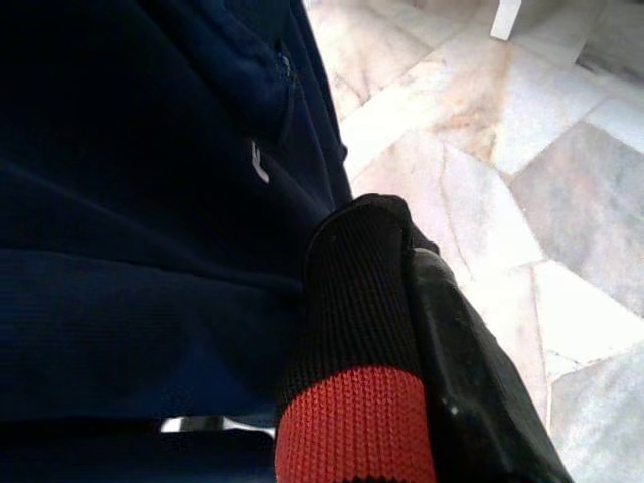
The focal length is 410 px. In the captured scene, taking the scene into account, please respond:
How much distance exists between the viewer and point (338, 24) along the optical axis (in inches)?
37.51

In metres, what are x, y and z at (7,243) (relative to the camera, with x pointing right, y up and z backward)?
(-0.054, -0.001, -0.068)

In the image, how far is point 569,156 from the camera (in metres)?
0.76

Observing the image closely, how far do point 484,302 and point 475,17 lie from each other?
0.65m

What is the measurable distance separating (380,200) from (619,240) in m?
0.78

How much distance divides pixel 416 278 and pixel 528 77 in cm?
93.4

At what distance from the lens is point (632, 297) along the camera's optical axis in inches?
25.37

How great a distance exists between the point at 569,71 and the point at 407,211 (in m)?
0.95

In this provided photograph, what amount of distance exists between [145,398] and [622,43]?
1088 millimetres

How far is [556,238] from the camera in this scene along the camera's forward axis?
70.1 cm

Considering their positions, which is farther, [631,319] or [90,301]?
[631,319]

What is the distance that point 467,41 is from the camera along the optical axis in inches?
34.77

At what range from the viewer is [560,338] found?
2.086 ft

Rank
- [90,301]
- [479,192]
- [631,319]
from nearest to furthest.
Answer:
[90,301] < [631,319] < [479,192]

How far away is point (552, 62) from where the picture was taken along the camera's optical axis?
0.84m

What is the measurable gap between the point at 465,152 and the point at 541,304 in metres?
0.32

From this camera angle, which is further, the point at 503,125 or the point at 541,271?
the point at 503,125

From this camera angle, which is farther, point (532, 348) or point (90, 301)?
point (532, 348)

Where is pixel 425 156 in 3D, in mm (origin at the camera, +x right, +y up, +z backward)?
(201, 157, -800)

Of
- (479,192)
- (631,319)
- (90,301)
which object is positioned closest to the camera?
(90,301)

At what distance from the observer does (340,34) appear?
37.04 inches

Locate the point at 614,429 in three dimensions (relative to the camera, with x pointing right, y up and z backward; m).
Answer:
(0.416, -0.276, -0.578)

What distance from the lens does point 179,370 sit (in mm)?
75
